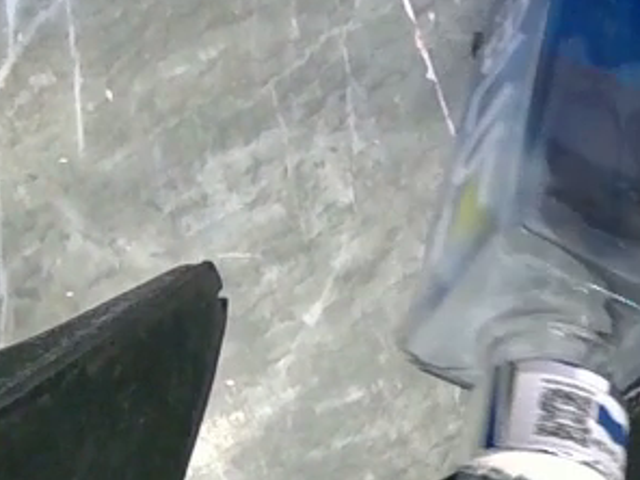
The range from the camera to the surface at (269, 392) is 15.8 in.
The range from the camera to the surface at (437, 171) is 16.0 in.
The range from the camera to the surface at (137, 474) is 5.0 in.
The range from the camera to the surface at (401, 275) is 16.1 in.
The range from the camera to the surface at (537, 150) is 8.2 in.
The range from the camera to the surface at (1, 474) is 3.8 in.
